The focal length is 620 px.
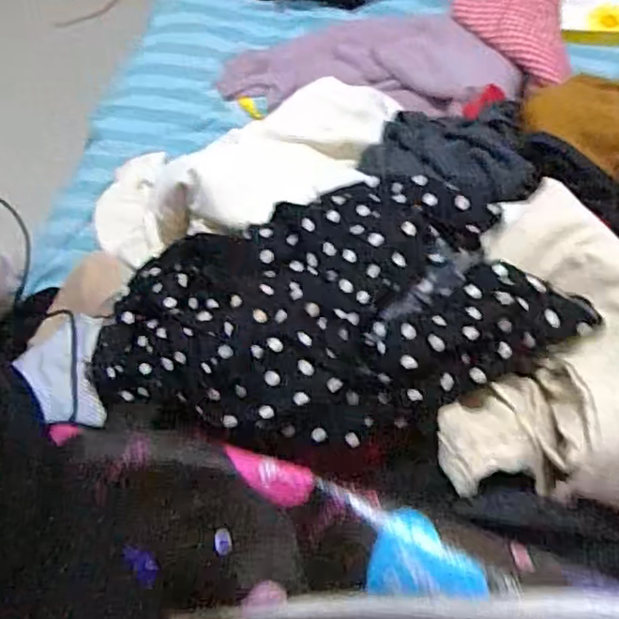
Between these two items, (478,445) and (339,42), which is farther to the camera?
(339,42)

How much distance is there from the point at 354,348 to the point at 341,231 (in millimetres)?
110

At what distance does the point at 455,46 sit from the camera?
95.7 cm

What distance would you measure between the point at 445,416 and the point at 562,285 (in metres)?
0.142

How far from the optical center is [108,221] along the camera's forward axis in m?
0.846

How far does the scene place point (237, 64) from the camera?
3.291 ft

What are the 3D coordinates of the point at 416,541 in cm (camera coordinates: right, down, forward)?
(4.5, 9.7, 26.1)

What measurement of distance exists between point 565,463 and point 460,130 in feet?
1.145

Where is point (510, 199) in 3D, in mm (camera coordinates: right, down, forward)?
(179, -98, 553)

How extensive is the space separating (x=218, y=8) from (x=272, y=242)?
715 mm

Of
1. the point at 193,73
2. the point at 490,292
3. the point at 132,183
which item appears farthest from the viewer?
the point at 193,73

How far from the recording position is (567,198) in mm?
524

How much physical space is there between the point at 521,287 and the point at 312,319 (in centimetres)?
16.9

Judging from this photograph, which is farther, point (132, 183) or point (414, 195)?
point (132, 183)

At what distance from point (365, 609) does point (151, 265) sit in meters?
0.412

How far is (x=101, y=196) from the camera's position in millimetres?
891

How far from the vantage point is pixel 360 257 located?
0.523m

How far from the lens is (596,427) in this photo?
0.402 meters

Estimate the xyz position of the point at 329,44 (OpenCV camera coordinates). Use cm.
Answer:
(3.1, -41.4, 97.1)

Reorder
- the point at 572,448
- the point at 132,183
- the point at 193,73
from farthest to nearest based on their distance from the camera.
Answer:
the point at 193,73 → the point at 132,183 → the point at 572,448

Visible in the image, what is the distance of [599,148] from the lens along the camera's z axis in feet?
1.993

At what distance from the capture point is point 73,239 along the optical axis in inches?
34.47

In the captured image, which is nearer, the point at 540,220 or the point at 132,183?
the point at 540,220
